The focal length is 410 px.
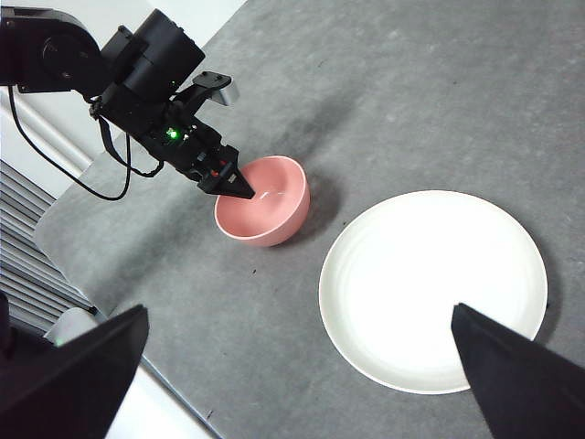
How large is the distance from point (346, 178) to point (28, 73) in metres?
0.34

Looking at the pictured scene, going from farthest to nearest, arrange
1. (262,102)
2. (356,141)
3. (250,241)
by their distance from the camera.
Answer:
(262,102) > (356,141) > (250,241)

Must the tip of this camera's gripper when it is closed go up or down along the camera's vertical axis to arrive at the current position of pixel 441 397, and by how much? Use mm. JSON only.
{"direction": "down", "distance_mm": 120}

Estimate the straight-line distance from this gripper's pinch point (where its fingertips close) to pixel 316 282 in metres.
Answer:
0.33

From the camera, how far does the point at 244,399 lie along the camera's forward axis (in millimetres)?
413

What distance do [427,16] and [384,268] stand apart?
438 millimetres

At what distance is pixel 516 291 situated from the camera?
367mm

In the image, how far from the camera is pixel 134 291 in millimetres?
561

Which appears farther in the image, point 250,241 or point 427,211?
point 250,241

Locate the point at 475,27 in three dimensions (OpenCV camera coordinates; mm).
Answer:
(247, -267, 581)

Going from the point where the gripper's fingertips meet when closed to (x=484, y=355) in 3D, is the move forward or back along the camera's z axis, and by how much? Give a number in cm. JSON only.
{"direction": "back", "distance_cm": 2.0}

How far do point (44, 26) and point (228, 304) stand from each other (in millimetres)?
322

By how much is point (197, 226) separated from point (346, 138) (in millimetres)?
242

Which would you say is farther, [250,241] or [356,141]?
[356,141]

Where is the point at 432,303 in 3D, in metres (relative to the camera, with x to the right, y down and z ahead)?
(0.125, 0.080, 0.389)

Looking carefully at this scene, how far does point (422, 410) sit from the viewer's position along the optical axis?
1.137ft

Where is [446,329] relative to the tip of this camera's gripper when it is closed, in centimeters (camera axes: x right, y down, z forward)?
(13.0, 7.0, 24.7)

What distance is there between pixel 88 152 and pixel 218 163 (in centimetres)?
92.7

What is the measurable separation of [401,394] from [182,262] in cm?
32.8

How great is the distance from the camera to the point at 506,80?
0.51 meters

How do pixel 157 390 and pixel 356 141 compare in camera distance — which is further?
pixel 356 141

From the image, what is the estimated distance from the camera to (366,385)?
14.77 inches

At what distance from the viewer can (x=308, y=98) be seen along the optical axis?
25.52 inches

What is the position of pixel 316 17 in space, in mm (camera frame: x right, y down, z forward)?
(32, -376, 776)

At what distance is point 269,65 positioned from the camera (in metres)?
0.75

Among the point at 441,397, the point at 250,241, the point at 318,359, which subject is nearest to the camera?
the point at 441,397

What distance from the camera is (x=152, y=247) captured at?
1.959ft
